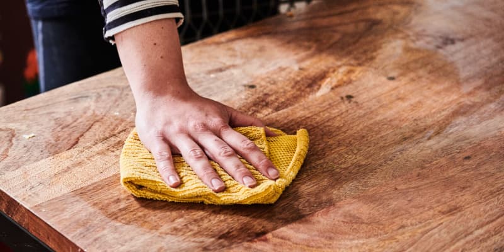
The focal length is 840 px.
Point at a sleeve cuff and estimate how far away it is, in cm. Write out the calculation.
Pixel: (139, 22)
Edge pixels: (104, 33), (181, 13)
Span in pixels = sqrt((181 - 104)**2 + (33 - 13)**2) = 80 px
Real span ~ 9.8 cm
Depth = focal length * real span / span in pixels = 840 * 9.8 / 80 = 102.9 cm
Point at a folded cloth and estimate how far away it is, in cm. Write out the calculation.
Pixel: (191, 183)
Edge pixels: (121, 179), (301, 164)
Span in pixels = sqrt((301 - 121)**2 + (179 - 164)**2) = 181 px
Real span ~ 19.4 cm
Depth = focal length * real span / span in pixels = 840 * 19.4 / 181 = 90.0 cm
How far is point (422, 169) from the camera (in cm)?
93.9
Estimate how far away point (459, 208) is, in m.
0.870
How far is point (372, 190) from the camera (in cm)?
90.4
